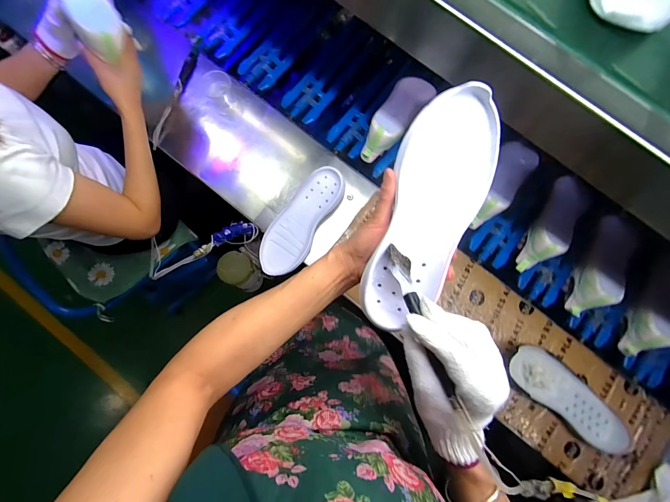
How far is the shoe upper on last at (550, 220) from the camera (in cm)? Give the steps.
Edge pixels: (570, 175), (521, 272)
Physical size: about 22.6 cm
Size in the image = sqrt((570 - 521)^2 + (272 - 175)^2) = 109 px
Focal length: about 310 px
Distance = focal length * physical size / size in the image = 310 * 22.6 / 109 = 64.3 cm
